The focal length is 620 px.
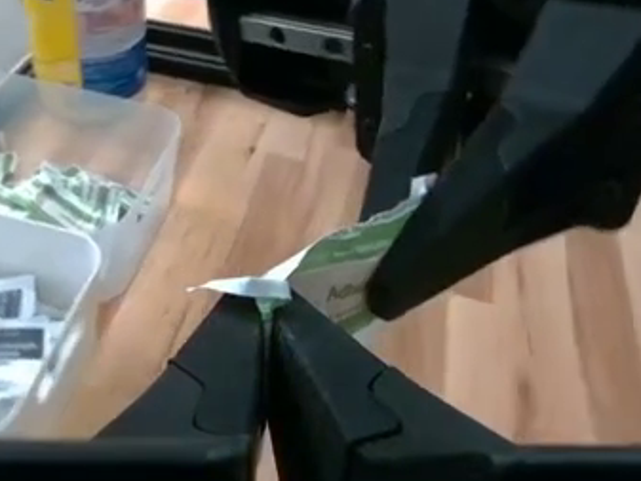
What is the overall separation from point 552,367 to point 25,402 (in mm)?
337

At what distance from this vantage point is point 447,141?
0.507 feet

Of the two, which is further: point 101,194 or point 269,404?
point 101,194

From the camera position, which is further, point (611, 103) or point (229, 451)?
point (611, 103)

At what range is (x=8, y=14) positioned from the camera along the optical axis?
7.461ft

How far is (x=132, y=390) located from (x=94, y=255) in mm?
91

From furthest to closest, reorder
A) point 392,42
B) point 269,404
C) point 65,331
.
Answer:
1. point 65,331
2. point 392,42
3. point 269,404

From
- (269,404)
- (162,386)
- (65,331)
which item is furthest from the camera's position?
(65,331)

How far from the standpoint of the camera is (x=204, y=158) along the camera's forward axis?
1.767ft

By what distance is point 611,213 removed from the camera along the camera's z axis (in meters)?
0.16

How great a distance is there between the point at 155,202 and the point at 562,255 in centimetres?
32.1

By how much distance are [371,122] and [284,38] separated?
1.60 inches

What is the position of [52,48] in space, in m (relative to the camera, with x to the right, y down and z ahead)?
(-0.228, -0.164, 0.489)

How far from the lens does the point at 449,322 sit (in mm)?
458

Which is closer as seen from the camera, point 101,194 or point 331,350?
point 331,350

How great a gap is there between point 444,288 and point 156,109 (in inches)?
14.19

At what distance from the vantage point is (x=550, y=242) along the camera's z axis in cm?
53.2

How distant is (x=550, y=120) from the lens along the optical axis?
13.7cm

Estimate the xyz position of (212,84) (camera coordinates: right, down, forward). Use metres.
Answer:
(-0.112, -0.160, 0.619)

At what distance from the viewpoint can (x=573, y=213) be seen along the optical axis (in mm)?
160

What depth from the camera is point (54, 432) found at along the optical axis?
1.135 ft

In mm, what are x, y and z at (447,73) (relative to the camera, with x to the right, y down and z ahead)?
(29, -39, 148)

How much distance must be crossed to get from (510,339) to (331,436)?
0.41 meters
